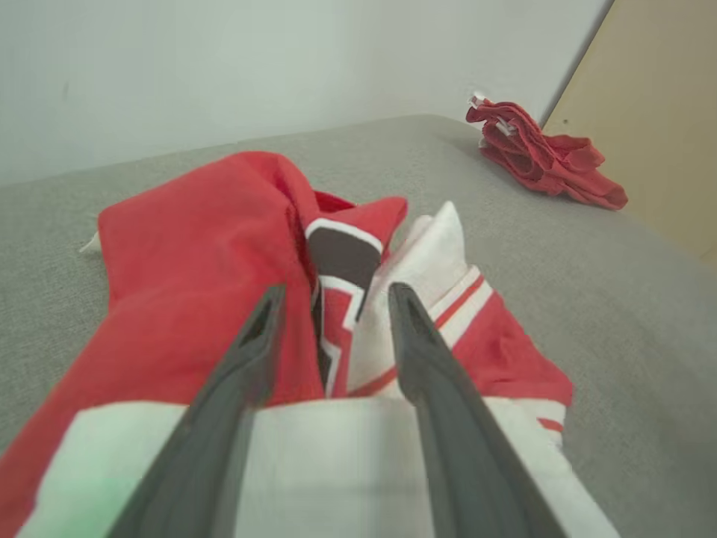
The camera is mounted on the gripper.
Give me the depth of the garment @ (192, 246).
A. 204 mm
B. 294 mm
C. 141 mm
C. 141 mm
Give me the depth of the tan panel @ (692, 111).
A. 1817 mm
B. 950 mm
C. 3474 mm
B. 950 mm
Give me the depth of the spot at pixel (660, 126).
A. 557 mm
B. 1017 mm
B. 1017 mm
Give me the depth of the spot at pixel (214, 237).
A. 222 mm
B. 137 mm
B. 137 mm
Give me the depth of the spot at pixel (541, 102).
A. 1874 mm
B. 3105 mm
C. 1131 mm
C. 1131 mm
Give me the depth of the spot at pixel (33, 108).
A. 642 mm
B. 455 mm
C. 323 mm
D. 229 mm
C. 323 mm
